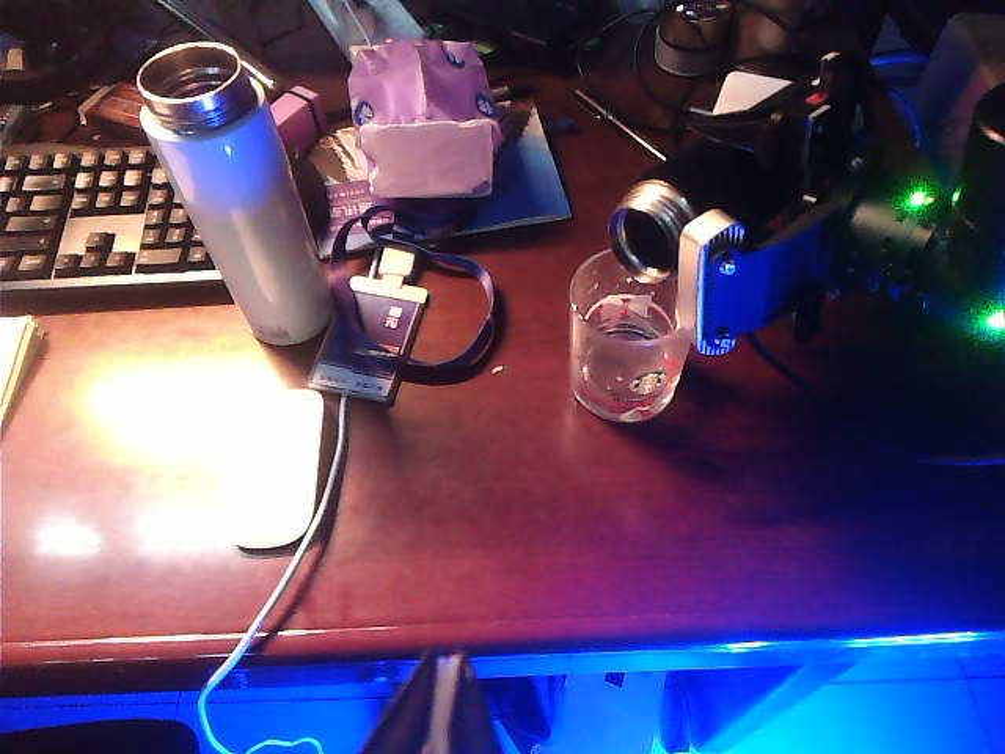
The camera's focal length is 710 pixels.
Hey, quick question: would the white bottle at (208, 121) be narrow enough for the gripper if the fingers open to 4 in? Yes
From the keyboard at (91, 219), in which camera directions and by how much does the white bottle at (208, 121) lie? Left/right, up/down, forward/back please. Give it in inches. 6.7 in to the right, then 0.3 in up, then 7.4 in back
